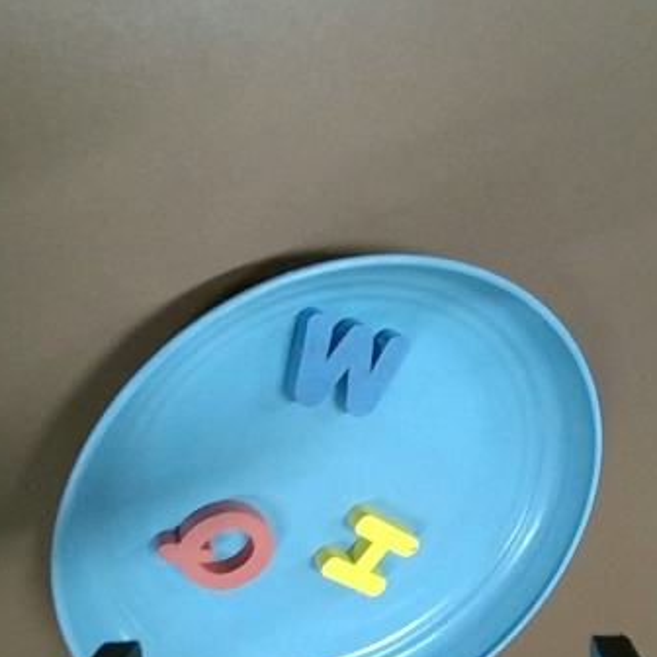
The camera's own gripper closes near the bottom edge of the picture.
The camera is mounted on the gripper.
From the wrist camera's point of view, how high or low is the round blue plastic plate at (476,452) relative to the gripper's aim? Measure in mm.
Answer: 14 mm up.
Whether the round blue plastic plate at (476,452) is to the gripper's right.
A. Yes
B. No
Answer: A
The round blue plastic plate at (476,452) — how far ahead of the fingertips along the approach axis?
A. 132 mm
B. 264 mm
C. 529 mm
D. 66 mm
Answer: A
